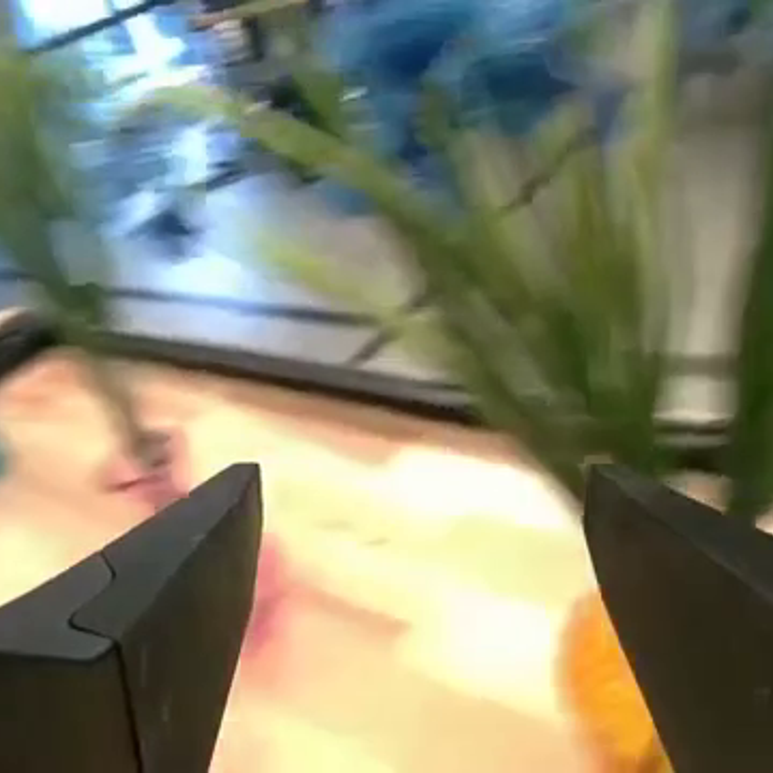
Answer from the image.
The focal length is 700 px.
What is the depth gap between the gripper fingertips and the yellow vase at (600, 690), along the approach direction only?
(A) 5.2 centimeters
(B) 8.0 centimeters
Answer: A
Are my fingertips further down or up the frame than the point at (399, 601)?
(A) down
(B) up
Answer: B
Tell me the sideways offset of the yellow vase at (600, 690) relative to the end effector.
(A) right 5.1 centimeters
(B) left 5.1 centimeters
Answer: A
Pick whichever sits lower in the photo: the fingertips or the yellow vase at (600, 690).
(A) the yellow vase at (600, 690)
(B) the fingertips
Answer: A
